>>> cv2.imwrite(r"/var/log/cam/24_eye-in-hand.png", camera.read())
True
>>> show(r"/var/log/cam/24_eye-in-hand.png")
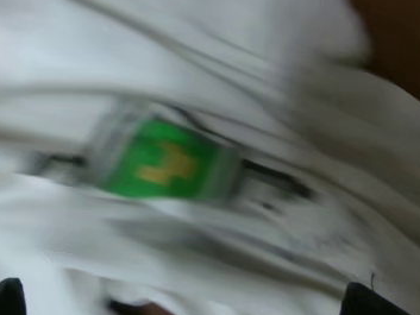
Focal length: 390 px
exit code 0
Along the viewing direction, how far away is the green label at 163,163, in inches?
8.8 inches
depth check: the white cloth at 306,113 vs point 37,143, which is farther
the white cloth at 306,113
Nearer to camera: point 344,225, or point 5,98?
point 5,98
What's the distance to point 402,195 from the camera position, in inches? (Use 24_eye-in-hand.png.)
11.1 inches
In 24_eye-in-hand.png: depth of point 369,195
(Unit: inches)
10.9 inches
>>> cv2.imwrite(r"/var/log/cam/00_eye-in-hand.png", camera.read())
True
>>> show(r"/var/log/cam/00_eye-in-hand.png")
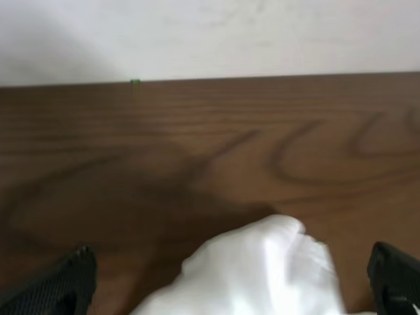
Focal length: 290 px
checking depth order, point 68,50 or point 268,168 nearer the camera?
point 68,50
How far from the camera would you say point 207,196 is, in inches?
8.6 inches
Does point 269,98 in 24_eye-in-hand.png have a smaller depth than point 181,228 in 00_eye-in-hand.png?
no
